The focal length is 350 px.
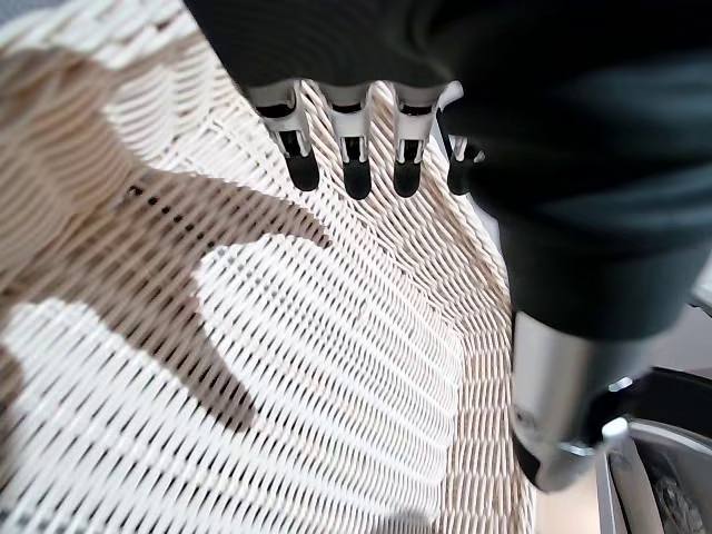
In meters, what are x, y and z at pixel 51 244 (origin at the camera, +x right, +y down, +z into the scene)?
(-0.124, -0.017, 0.139)

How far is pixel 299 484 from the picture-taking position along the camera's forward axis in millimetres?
197

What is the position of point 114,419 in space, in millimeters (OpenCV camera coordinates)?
(-101, 54, 141)

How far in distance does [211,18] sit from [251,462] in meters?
0.184

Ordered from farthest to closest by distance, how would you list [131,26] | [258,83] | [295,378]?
[295,378] → [131,26] → [258,83]

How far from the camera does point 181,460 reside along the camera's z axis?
156 mm

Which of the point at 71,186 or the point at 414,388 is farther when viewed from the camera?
the point at 414,388

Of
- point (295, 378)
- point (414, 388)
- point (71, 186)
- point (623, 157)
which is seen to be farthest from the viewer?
point (414, 388)

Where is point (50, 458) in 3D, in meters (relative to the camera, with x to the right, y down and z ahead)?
(-0.114, 0.062, 0.126)

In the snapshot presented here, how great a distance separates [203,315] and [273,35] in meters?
0.142

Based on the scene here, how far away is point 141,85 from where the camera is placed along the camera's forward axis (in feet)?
0.393

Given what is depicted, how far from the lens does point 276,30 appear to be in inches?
2.50

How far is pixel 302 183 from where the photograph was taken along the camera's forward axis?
0.145 meters

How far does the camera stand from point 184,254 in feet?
0.574

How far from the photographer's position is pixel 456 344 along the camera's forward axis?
33.1 cm

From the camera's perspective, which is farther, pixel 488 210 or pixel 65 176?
pixel 65 176

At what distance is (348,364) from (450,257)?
120 millimetres

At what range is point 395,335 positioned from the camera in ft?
0.899

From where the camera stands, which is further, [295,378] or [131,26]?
[295,378]

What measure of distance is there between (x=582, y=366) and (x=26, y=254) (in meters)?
0.181

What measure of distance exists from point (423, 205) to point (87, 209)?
19.4 centimetres

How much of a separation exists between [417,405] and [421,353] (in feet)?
0.136

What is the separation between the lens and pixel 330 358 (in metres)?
0.228
